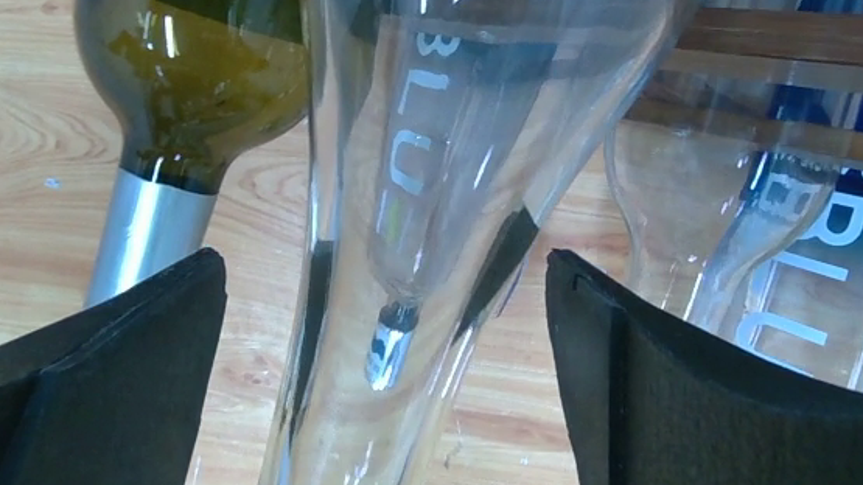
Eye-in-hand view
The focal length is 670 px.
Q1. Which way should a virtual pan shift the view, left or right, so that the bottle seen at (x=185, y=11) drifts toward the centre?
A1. left

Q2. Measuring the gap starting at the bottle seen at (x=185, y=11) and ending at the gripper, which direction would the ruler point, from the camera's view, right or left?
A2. right

